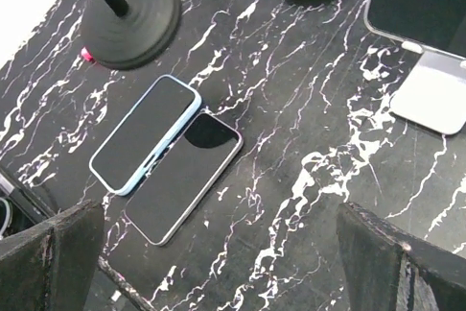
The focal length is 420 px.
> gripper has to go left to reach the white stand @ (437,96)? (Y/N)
N
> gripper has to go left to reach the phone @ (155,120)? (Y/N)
Y
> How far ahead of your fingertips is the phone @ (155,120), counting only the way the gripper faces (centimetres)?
27.3 centimetres.
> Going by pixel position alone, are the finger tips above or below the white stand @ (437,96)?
In the photo, the finger tips are below the white stand @ (437,96).
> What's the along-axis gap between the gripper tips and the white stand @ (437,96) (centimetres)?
20.4 centimetres ahead.
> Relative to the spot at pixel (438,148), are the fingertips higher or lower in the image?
In the image, the fingertips appear lower than the spot at pixel (438,148).
